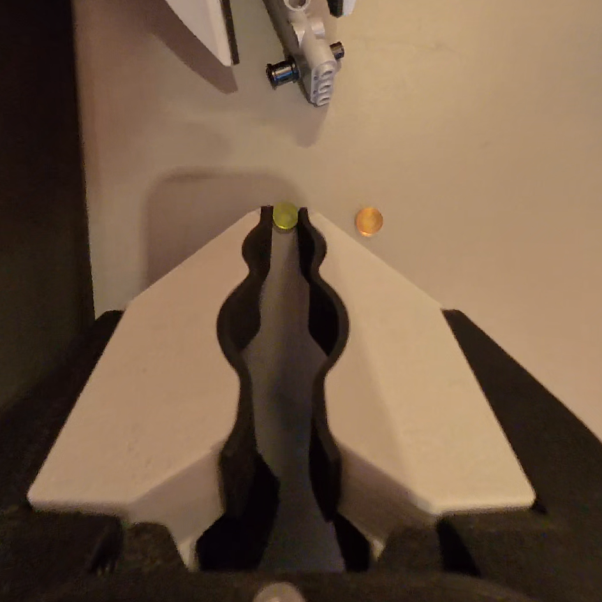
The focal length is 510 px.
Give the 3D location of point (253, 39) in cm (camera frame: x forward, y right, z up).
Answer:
(15.8, -1.6, 8.4)

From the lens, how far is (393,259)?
0.154 m

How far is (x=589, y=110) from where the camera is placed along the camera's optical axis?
157 millimetres

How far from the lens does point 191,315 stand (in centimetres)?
9.3

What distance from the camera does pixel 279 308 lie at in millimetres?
153

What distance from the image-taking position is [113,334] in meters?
0.088

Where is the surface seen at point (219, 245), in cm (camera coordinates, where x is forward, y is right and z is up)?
(11.2, -1.9, 1.3)

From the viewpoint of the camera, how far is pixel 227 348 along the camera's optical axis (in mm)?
89

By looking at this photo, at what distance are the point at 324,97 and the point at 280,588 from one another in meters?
0.134

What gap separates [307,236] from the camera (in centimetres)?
12.1

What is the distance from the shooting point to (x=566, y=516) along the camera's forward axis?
0.066 metres

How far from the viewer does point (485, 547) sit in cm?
6.2

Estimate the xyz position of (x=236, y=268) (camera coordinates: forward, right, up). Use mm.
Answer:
(104, -14, 7)

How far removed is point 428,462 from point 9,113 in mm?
141
